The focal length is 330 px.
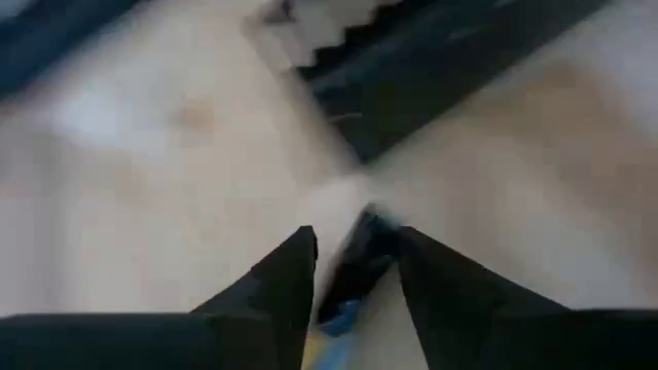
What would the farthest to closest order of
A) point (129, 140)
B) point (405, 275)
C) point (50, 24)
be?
1. point (50, 24)
2. point (129, 140)
3. point (405, 275)

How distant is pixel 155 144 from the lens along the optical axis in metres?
0.178

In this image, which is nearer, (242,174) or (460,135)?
(460,135)

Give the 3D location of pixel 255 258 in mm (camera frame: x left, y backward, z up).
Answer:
(28, -131, -28)

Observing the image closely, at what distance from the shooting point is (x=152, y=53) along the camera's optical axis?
208 mm

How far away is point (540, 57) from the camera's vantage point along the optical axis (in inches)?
4.47

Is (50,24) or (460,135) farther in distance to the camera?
(50,24)

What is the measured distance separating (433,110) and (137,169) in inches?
6.01

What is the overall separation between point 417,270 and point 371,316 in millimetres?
27

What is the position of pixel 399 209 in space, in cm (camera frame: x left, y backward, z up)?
(-2.5, -11.5, -0.8)

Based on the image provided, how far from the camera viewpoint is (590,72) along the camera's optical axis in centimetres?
10.6

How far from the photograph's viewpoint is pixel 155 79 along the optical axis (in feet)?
0.650

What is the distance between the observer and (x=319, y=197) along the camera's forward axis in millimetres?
129

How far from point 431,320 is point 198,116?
0.146 m

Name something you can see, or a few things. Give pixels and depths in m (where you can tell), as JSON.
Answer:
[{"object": "cables", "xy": [355, 269]}, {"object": "slotted channel", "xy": [411, 62], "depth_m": 0.116}]

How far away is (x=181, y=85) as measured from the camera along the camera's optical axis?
0.610 feet

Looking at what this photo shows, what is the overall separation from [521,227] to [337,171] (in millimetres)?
65

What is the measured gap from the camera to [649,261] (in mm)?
85
